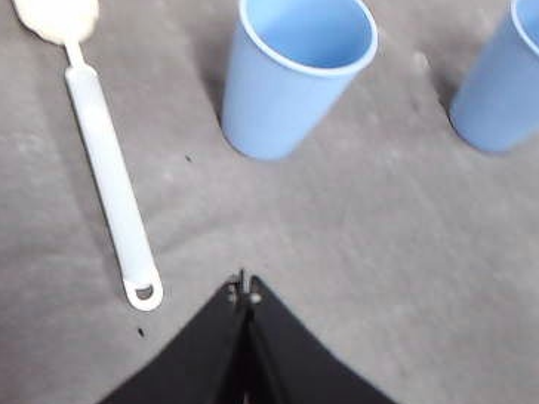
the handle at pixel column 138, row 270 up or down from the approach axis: down
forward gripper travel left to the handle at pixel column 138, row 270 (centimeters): 22
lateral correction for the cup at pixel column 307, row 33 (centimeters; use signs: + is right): 4
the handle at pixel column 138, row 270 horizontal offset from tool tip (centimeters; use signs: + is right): -6
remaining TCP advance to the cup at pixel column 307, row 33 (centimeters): 33
